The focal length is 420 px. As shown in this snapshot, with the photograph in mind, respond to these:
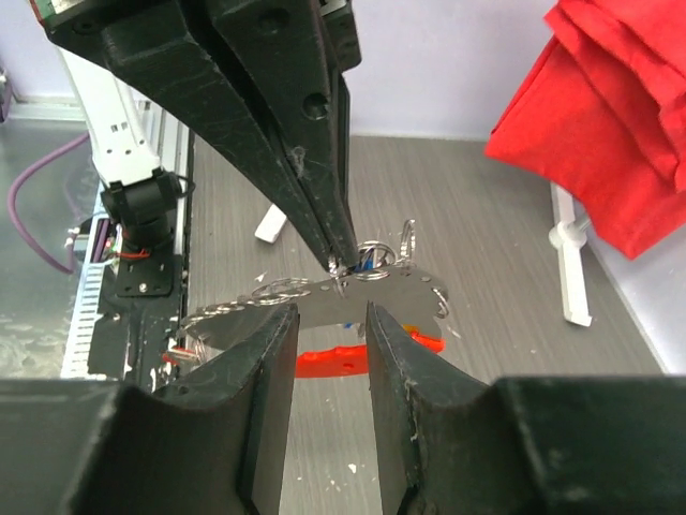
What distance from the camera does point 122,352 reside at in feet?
1.680

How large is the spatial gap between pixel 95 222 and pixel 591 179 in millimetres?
733

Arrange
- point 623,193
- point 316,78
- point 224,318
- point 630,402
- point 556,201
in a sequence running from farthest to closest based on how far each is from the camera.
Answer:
1. point 556,201
2. point 623,193
3. point 224,318
4. point 316,78
5. point 630,402

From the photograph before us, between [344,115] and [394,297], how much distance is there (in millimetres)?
84

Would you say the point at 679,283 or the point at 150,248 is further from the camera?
the point at 679,283

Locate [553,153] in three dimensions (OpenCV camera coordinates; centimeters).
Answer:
(32.6, -16.3, 63.0)

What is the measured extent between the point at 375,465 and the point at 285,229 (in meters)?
0.361

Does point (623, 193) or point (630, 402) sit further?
point (623, 193)

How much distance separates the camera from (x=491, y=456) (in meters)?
0.038

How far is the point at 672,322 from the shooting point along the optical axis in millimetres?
650

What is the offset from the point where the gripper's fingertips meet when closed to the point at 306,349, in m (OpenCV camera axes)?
(-0.039, 0.096, 0.405)

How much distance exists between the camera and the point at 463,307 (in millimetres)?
643

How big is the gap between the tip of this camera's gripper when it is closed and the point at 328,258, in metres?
0.031

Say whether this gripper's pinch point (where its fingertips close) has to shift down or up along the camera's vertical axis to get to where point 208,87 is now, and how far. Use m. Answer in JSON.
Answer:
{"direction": "up", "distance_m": 0.063}

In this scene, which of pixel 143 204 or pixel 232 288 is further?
pixel 232 288

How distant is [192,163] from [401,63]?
0.419 m

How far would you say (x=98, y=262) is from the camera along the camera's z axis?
57.3 centimetres

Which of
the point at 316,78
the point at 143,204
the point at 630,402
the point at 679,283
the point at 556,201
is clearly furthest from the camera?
the point at 556,201

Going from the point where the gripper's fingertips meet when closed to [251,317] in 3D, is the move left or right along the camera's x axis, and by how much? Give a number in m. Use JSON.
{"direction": "left", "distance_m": 0.041}

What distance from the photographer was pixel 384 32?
0.720 meters

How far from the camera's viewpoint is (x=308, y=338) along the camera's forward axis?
22.12 inches

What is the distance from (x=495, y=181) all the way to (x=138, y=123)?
0.645m

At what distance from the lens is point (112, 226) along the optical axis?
611 mm

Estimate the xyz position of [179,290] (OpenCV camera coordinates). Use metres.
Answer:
(-0.215, 0.038, 0.573)

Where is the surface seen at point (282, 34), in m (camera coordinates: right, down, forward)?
(-0.013, -0.054, 0.099)

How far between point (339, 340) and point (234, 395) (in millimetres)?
505

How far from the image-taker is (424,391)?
0.236ft
